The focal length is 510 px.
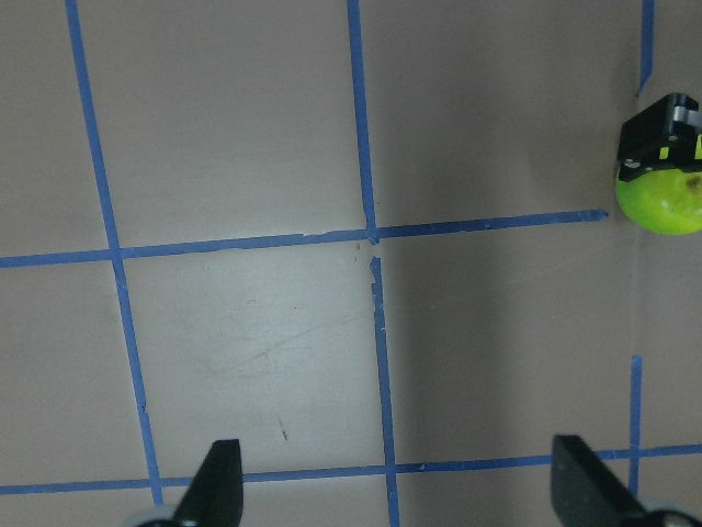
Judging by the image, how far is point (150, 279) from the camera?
0.473m

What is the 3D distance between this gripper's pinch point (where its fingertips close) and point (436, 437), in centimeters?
36.5

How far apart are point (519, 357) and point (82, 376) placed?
1.382 ft

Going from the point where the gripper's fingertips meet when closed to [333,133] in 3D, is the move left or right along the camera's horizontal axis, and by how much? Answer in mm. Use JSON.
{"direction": "left", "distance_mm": 30}

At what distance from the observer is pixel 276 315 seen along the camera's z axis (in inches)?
18.83

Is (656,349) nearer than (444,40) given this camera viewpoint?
No

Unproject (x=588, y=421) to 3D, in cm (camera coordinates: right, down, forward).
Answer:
(22.7, 15.1, 49.3)

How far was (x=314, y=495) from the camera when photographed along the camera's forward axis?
517 millimetres

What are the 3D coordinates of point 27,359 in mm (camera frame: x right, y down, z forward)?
(-316, 91, 492)

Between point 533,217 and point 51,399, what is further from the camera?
point 51,399

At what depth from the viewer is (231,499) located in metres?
0.134

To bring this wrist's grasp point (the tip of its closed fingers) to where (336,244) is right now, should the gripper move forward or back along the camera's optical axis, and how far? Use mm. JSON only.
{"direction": "forward", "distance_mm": 303}

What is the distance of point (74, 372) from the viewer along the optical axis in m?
0.494

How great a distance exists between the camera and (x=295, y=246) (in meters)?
0.464

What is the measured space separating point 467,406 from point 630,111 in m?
0.302

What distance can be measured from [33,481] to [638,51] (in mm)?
702

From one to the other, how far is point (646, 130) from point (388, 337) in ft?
0.890

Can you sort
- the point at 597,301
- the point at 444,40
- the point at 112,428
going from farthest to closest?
the point at 112,428, the point at 597,301, the point at 444,40

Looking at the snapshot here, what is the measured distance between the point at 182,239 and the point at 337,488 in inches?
11.38

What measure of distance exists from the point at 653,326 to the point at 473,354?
168mm

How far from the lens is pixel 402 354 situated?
483mm

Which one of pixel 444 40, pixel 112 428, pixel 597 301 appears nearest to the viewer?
pixel 444 40

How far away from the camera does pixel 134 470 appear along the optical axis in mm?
515

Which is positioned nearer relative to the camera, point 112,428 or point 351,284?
point 351,284

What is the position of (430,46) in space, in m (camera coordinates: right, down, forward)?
(0.064, -0.184, 0.427)

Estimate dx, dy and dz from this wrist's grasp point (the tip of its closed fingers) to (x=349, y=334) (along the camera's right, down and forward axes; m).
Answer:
(-0.017, 0.007, 0.320)

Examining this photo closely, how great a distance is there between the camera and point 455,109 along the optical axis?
0.437 meters
